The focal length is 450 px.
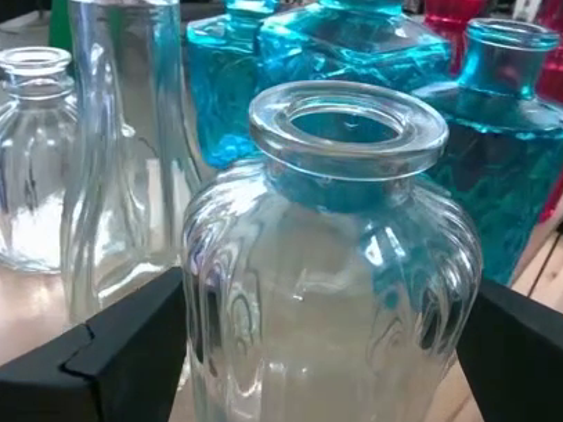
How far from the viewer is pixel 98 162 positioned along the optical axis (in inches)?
4.82

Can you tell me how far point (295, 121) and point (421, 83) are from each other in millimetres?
115

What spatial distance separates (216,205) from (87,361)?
37 millimetres

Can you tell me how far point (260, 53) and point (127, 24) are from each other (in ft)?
0.337

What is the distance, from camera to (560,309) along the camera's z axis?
1.338 feet

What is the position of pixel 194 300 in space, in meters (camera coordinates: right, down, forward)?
(-0.017, 0.018, 0.088)

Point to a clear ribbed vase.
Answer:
(332, 263)

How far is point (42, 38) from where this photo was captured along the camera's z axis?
3.846m

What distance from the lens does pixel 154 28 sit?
11.1 cm

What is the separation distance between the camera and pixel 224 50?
9.27 inches

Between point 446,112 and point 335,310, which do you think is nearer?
point 335,310

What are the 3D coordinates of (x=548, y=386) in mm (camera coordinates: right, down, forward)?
(43, 28, 71)

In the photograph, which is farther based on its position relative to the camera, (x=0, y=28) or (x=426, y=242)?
(x=0, y=28)

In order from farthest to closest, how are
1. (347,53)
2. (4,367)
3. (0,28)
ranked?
1. (0,28)
2. (347,53)
3. (4,367)

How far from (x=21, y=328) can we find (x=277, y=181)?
12.9 cm

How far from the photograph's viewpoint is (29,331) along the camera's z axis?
158mm

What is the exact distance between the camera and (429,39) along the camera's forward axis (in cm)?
18.9

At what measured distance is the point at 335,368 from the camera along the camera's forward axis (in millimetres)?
79
